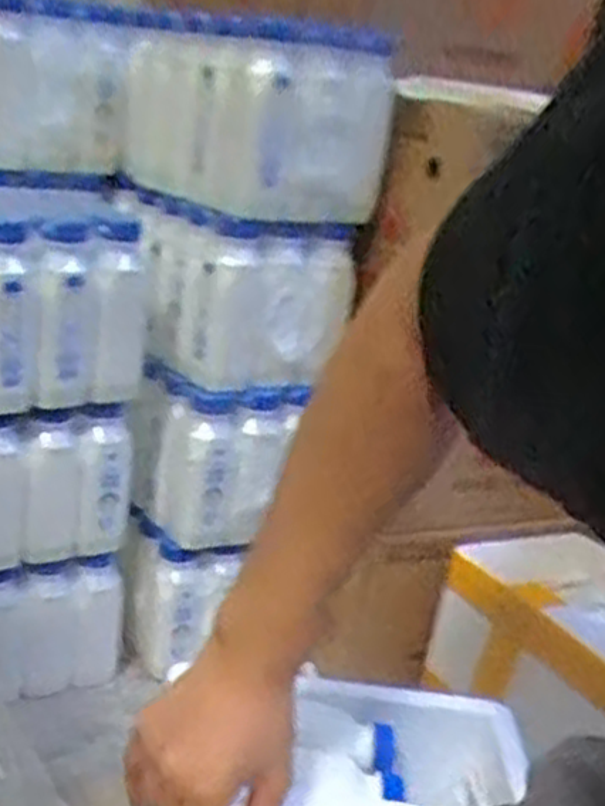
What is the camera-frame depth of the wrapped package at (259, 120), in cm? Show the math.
Opposite edges: (125, 120), (390, 120)
Actual size across the view ≈ 24.6 cm
Size in the image = 390 − 125 = 265 px
Focal length ≈ 1020 px
Distance from the camera = focal length × actual size ÷ size in the image = 1020 × 24.6 ÷ 265 = 94.7 cm
